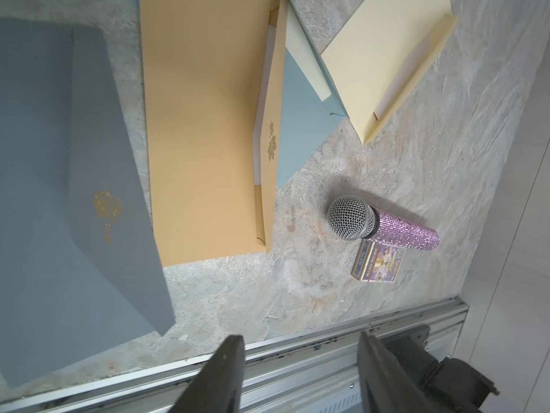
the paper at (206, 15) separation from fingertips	21.5 cm.
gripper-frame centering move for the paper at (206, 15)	Left by 7.1 cm, up by 12.4 cm.
